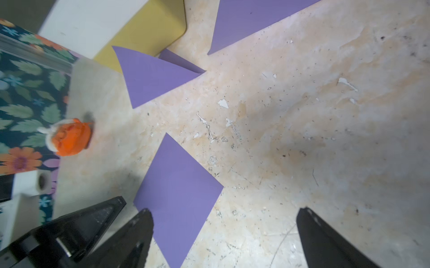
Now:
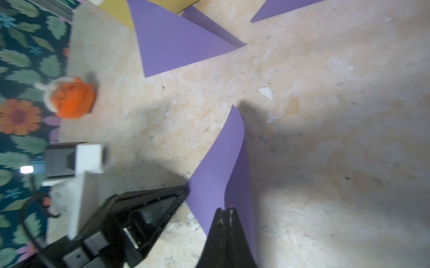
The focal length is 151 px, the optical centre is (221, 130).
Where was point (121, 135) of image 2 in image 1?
[115, 161]
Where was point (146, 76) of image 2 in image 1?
[133, 107]
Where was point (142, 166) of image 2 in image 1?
[134, 184]
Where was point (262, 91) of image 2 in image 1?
[220, 103]
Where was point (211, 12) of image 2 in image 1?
[179, 51]
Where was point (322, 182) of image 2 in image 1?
[268, 163]
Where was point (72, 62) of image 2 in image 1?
[71, 107]
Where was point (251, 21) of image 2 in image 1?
[208, 54]
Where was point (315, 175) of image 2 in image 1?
[263, 158]
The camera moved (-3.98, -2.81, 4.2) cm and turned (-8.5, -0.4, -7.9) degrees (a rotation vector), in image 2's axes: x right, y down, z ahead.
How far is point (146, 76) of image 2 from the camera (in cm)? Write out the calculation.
In image 1: (133, 107)
Lens distortion: small
With the camera's turn undone = (133, 107) rotated by (8.5, 0.4, 7.9) degrees = (137, 71)
Parallax in x = 137 - 146 = -9 px, too small to triangulate
Depth ~ 28.2 cm
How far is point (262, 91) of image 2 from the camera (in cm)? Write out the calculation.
In image 1: (220, 103)
Lens distortion: small
With the camera's turn undone = (220, 103) rotated by (8.5, 0.4, 7.9) degrees = (226, 79)
Parallax in x = 226 - 262 = -36 px
Pixels from centre = 226 - 221 = 5 px
Depth = (focal length * move right - pixels from centre * move ahead) / parallax = (151 * (-3.98) - 5 * 4.2) / (-36) = (-600.98 - 21) / (-36) = -621.98 / (-36) = 17.3 cm
